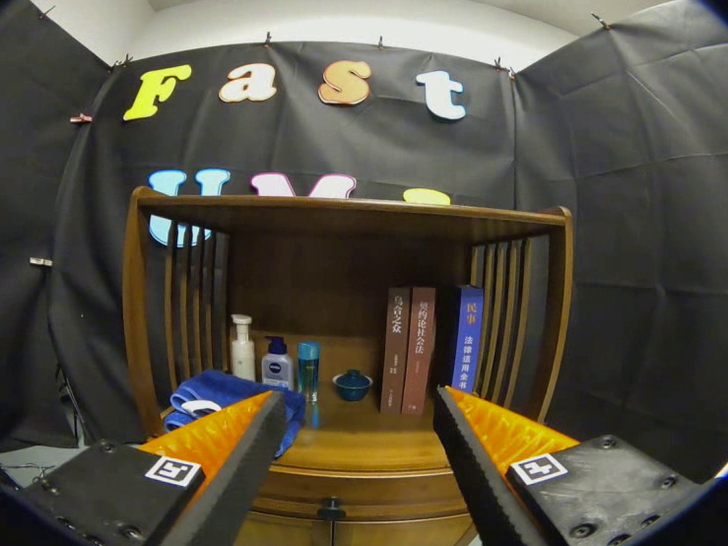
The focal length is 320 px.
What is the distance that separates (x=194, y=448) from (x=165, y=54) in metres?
1.704

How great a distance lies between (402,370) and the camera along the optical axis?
0.518m

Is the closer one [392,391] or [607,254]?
[392,391]

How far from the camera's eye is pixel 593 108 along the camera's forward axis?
0.723 metres

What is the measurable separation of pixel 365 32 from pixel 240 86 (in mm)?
657

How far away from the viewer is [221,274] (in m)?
0.642

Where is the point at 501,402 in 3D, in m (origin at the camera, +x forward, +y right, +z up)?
(0.480, 0.238, -0.259)

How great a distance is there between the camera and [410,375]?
51.9 centimetres

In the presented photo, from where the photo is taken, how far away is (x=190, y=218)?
1.379ft

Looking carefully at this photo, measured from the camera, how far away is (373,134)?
1004 millimetres

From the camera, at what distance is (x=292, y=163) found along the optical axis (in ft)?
3.231

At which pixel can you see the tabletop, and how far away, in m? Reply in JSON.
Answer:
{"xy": [354, 445], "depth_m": 0.411}

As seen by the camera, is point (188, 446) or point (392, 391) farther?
point (392, 391)

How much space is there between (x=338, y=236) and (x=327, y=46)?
3.456 ft

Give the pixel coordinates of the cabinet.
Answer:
(354, 523)

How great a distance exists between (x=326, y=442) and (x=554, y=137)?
1.231 metres

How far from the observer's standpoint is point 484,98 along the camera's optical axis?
3.419 feet

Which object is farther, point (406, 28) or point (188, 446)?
point (406, 28)

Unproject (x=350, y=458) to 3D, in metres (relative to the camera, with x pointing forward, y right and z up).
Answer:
(0.374, -0.018, -0.294)
